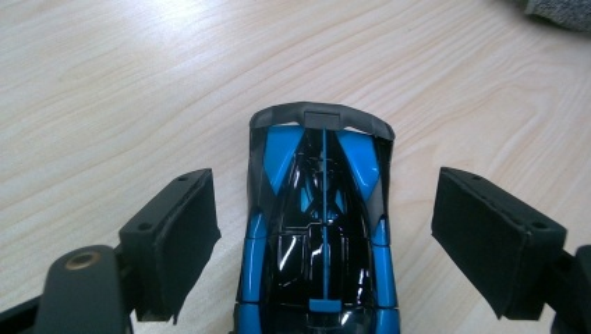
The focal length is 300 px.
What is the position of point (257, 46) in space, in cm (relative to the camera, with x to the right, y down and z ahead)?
(-2.6, -8.2, 20.4)

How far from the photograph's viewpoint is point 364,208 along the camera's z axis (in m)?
0.130

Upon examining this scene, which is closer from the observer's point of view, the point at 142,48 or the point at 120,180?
the point at 120,180

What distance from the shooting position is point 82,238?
13.9 cm

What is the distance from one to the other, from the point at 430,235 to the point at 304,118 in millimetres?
91

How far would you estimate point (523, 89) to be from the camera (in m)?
0.216

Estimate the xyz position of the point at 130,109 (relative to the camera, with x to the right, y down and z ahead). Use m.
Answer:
(-0.094, -0.033, 0.171)

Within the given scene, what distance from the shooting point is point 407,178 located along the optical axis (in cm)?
17.3

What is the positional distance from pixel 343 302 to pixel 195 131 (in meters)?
0.117

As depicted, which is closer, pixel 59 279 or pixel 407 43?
pixel 59 279

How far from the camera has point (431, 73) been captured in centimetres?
21.2

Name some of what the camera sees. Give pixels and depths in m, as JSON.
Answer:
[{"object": "car", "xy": [317, 181], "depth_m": 0.132}]

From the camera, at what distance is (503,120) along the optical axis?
0.201 m

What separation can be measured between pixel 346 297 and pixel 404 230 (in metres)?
0.061

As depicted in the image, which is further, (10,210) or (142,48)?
(142,48)

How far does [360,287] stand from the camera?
0.119m

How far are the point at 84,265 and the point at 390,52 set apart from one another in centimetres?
21.7

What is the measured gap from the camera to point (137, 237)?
0.063 meters
